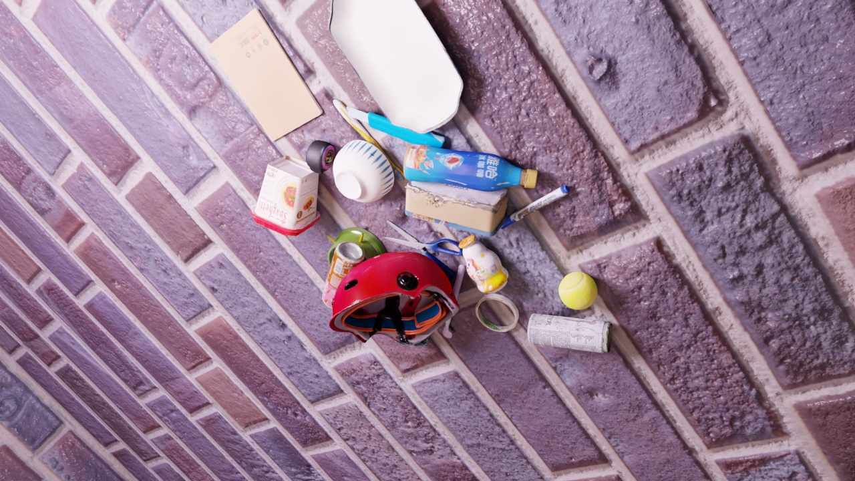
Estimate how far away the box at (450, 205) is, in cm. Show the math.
Edges: (405, 205), (505, 213)
Real span: about 17.3 cm
Span in the image = sqrt((505 - 405)^2 + (213 - 205)^2) = 100 px
Focal length: about 610 px
Distance = focal length * real span / span in the image = 610 * 17.3 / 100 = 105.5 cm
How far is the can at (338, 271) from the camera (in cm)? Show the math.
Edges: (360, 246), (322, 300)
Real span: about 12.9 cm
Span in the image = sqrt((360 - 322)^2 + (300 - 246)^2) = 66 px
Distance = focal length * real span / span in the image = 610 * 12.9 / 66 = 119.2 cm
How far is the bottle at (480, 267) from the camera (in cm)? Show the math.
Edges: (464, 238), (499, 290)
Real span: about 11.5 cm
Span in the image = sqrt((499 - 464)^2 + (290 - 238)^2) = 63 px
Distance = focal length * real span / span in the image = 610 * 11.5 / 63 = 111.3 cm
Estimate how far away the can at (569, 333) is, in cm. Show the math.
Edges: (527, 329), (610, 337)
Real span: about 15.4 cm
Span in the image = sqrt((610 - 527)^2 + (337 - 329)^2) = 83 px
Distance = focal length * real span / span in the image = 610 * 15.4 / 83 = 113.2 cm
